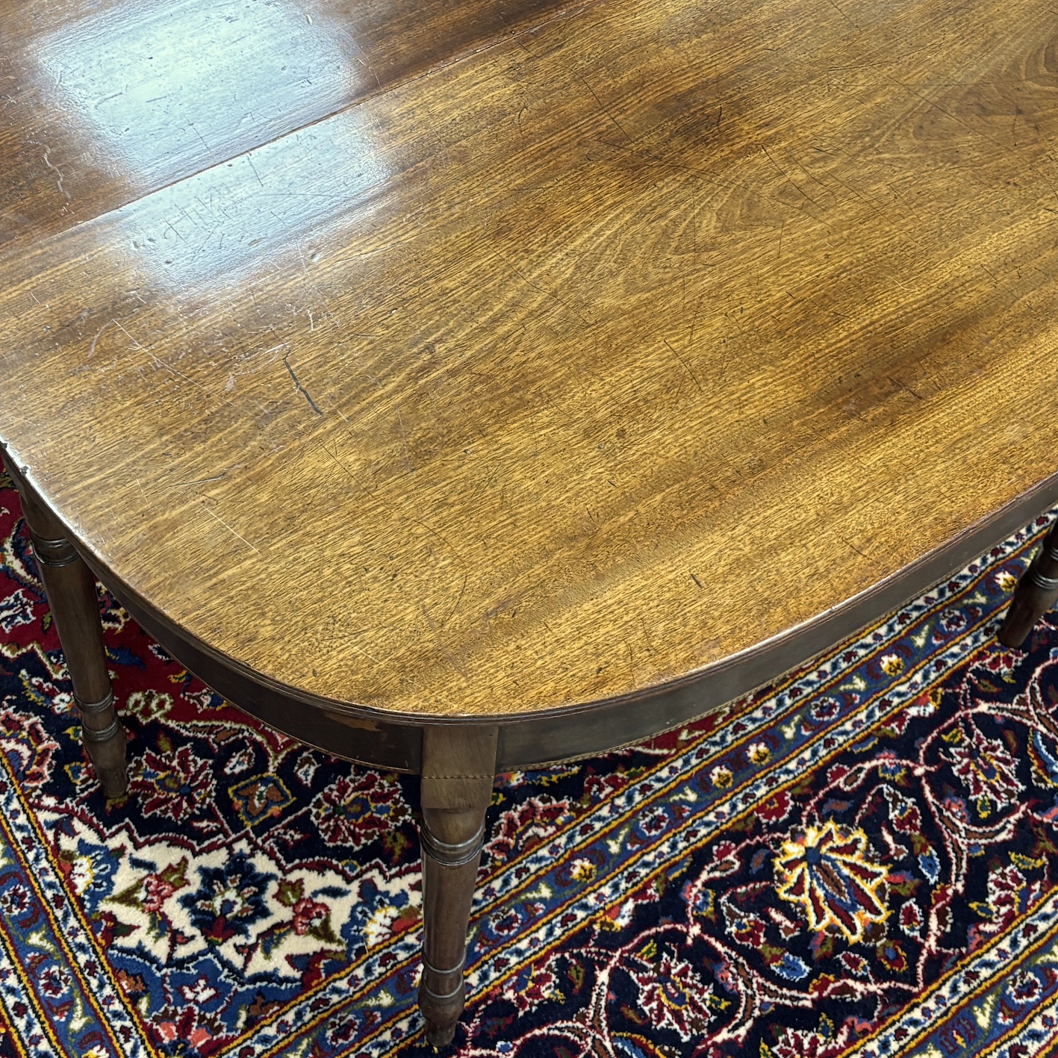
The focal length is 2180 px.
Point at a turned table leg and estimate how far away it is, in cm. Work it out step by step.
Position in the image: (452, 861)
Endpoints: (437, 1045), (461, 726)
Size in the image = √((461 - 437)² + (1045 - 726)²) = 320 px
True size ≈ 45.0 cm
Depth = focal length · true size / size in the image = 2180 · 45.0 / 320 = 306.6 cm
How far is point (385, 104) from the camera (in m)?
3.261
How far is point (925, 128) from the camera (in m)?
3.251
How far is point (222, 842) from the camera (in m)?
3.805
